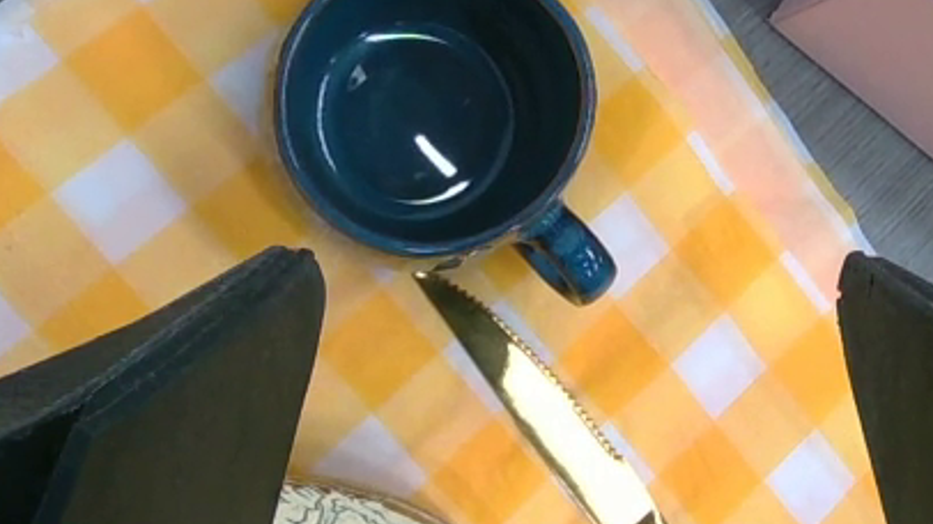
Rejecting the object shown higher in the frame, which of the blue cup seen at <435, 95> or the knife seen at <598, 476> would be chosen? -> the knife
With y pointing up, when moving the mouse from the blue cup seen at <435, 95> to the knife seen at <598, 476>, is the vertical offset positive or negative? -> negative
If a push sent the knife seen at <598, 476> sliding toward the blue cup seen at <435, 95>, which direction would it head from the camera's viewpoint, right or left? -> left
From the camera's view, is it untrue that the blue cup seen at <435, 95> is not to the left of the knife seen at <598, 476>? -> yes
